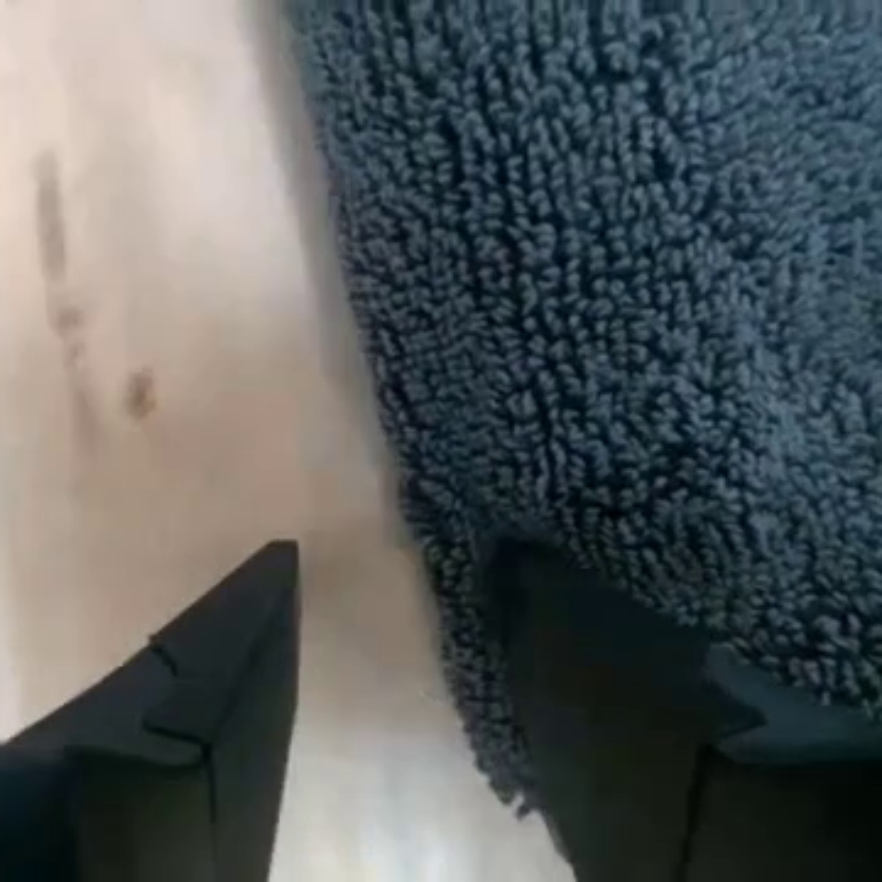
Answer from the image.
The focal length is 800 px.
Tell me the along-axis distance from the gripper's tips to the towel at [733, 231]. Use inches.
Estimated 0.6 inches.
Am I supposed to move up or down in my camera frame to point at the towel?
Move up in the image.
For the towel, what's the left/right correction for the gripper in inches?
Something like 1.7 inches to the right.
